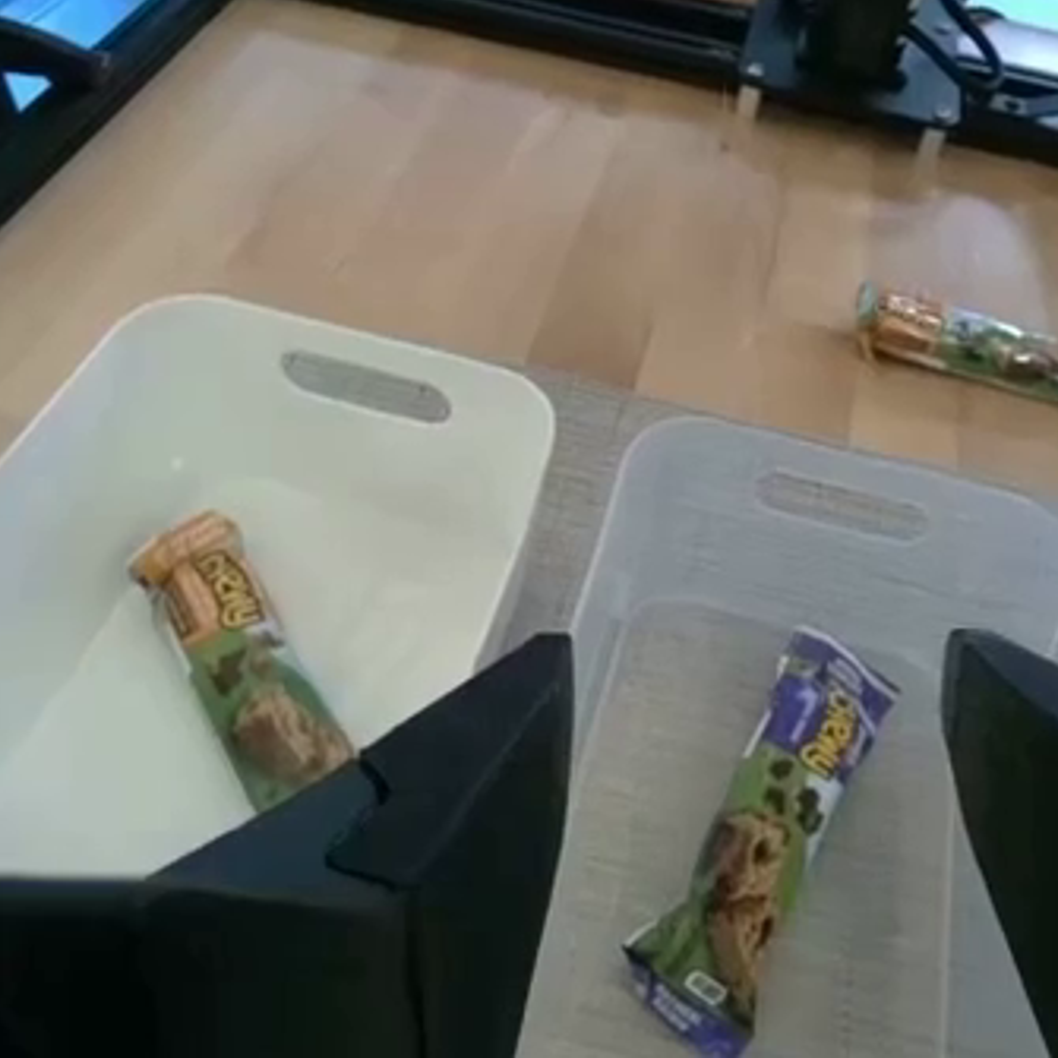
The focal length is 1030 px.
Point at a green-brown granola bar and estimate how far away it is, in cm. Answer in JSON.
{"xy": [251, 664], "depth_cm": 30.6}
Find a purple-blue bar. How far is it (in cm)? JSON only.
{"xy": [769, 822], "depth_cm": 29.7}
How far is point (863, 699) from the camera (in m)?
0.34
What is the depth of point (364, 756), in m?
0.08
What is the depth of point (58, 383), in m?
0.39
